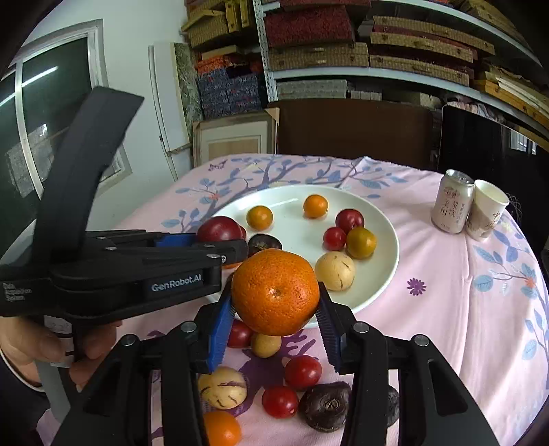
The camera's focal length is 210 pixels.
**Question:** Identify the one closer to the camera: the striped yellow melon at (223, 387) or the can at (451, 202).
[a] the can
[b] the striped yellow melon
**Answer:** b

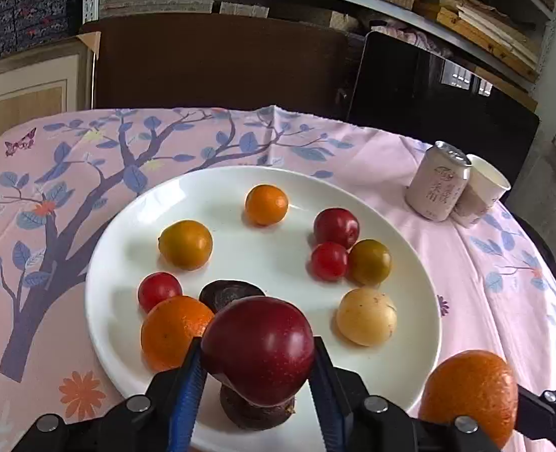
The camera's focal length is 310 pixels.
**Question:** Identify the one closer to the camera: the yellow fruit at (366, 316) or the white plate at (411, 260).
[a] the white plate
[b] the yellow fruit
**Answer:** b

